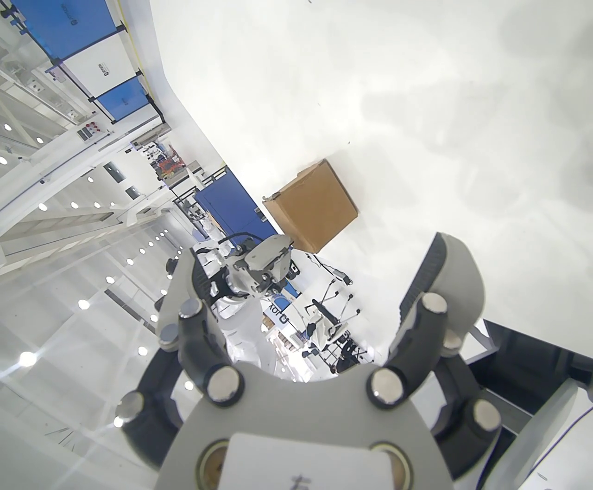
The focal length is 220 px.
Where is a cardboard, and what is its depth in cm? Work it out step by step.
Location: (313, 206)
Opposite edges: (293, 180), (334, 236)
Size in pixels = sqrt((334 - 293)**2 + (236 - 180)**2) = 69 px
Real size ~ 8.6 cm
Distance = focal length * real size / size in pixels = 220 * 8.6 / 69 = 27.4 cm
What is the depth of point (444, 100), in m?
0.133
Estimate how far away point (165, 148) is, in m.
4.974
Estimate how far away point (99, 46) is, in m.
3.072
